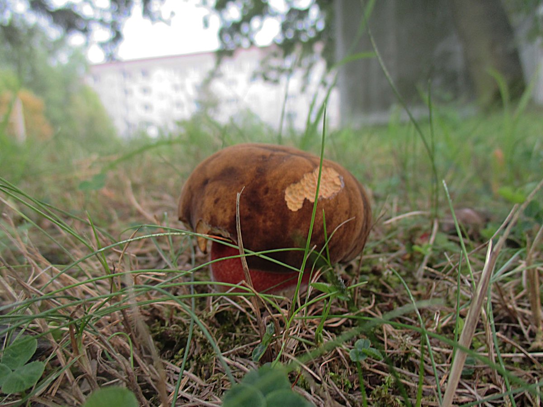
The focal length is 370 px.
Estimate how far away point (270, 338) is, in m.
0.137
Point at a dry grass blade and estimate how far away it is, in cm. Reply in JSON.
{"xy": [247, 273], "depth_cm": 13.8}
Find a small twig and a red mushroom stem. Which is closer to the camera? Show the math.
Small twig: pixel (429, 250), depth ≈ 19.9 cm
Red mushroom stem: pixel (257, 276), depth ≈ 17.5 cm
Depths: 17.5 < 19.9
Closer to the camera: red mushroom stem
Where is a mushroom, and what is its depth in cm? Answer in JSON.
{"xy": [273, 211], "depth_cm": 15.2}
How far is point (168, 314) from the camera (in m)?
0.167
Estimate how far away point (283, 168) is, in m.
0.160
